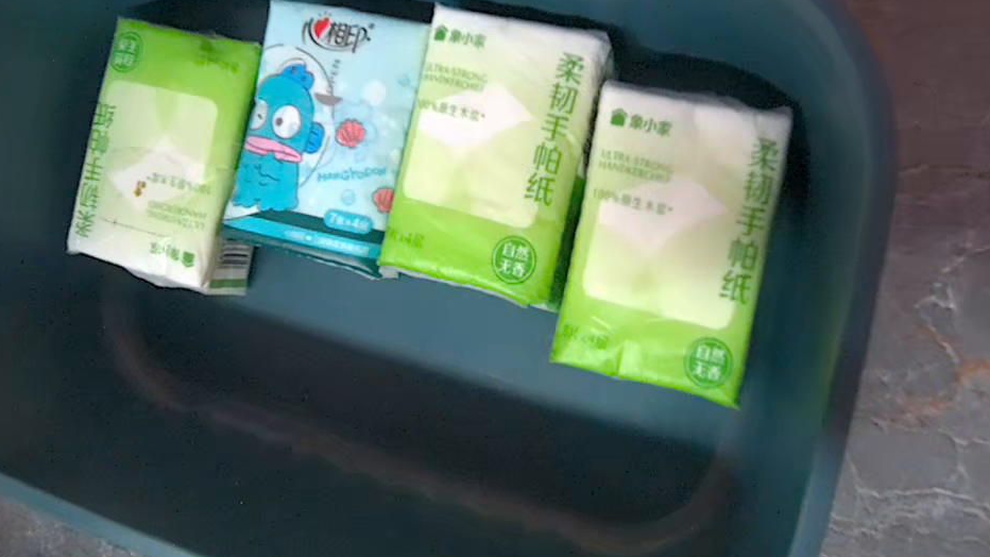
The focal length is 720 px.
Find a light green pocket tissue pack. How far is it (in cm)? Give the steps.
Location: (686, 153)
Edges: (579, 223), (765, 258)
Span in the image = sqrt((765 - 579)^2 + (258 - 223)^2) = 189 px
True span ≈ 5.0 cm
Distance from the camera = focal length * true span / span in the image = 720 * 5.0 / 189 = 19.0 cm
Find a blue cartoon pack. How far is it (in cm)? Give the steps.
Location: (339, 64)
Edges: (299, 251), (351, 11)
Span in the image = sqrt((351 - 299)^2 + (251 - 11)^2) = 246 px
True span ≈ 6.9 cm
Distance from the camera = focal length * true span / span in the image = 720 * 6.9 / 246 = 20.2 cm
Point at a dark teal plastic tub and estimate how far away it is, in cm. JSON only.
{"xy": [339, 440], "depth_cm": 23.4}
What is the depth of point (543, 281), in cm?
19.9
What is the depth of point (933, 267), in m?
0.206
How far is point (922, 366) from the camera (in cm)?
20.5
